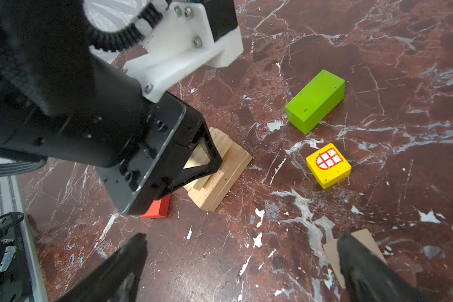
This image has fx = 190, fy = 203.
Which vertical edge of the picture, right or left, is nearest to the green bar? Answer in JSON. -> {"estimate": "right"}
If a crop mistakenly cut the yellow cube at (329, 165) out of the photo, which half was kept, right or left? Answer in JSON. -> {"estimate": "left"}
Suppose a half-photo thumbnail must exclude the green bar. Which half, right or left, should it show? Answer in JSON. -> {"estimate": "left"}
